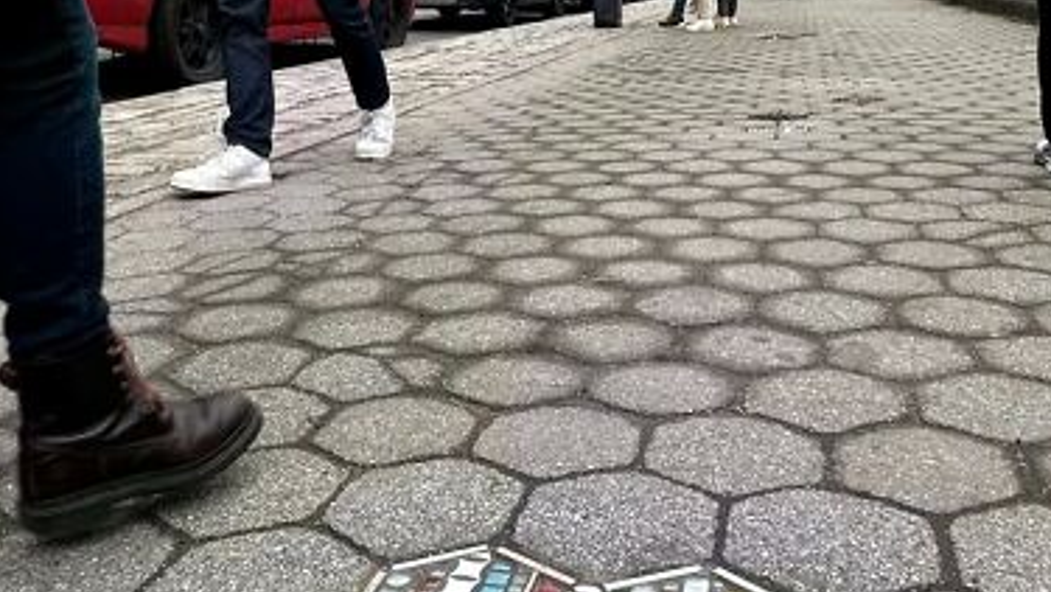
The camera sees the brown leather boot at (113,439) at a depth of 56.7 inches.
